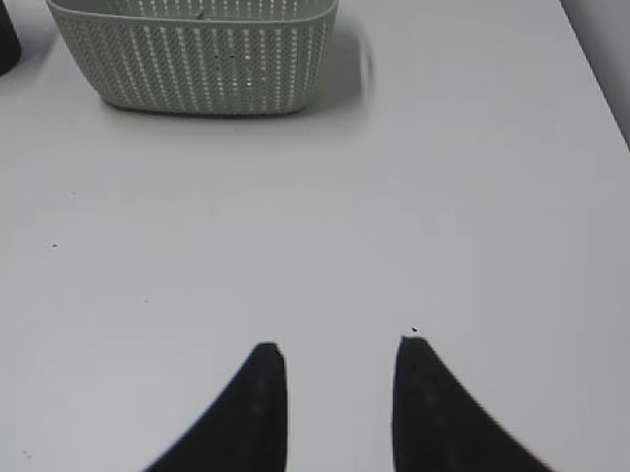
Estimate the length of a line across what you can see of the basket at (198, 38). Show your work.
Physical span ≈ 18.0 cm
Opposite edges: (66, 44), (327, 44)
Span in the image = 327 − 66 = 261 px
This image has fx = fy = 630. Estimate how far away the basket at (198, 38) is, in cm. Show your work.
Distance = focal length × physical span ÷ span in the image = 630 × 18.0 ÷ 261 = 43.4 cm
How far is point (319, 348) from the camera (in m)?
0.37
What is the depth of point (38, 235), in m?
0.42
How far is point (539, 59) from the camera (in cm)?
56.0
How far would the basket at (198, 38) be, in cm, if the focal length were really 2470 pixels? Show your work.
Distance = focal length × physical span ÷ span in the image = 2470 × 18.0 ÷ 261 = 170.3 cm
